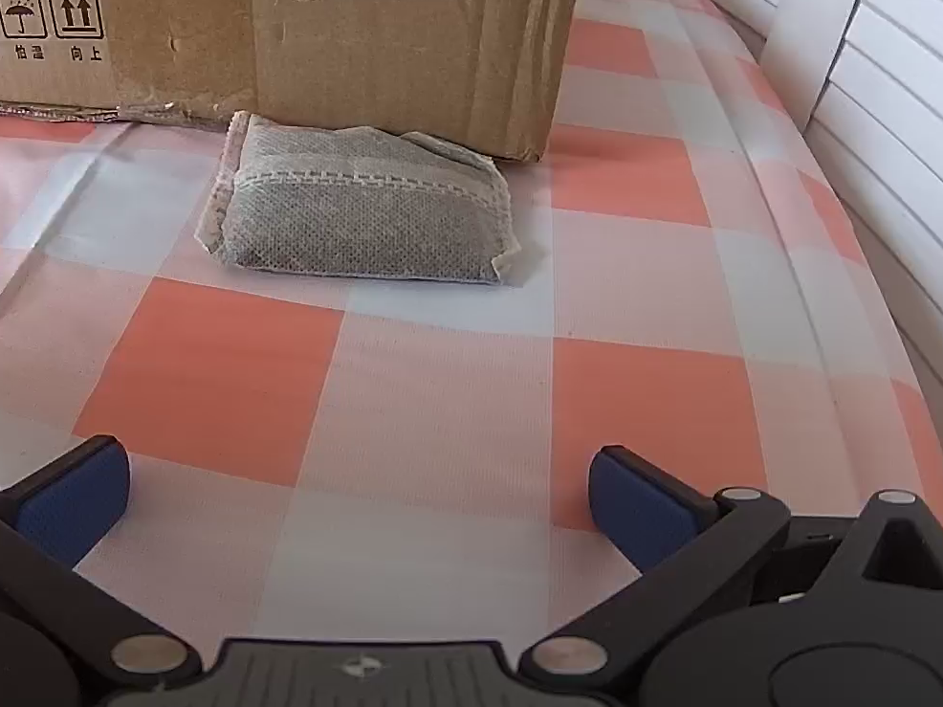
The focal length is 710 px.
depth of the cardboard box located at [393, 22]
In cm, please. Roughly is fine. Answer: Roughly 20 centimetres.
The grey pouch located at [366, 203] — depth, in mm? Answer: Somewhere near 196 millimetres.
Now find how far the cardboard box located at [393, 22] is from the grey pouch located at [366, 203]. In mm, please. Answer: Around 56 millimetres.
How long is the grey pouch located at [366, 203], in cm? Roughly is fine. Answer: 9 centimetres or so.
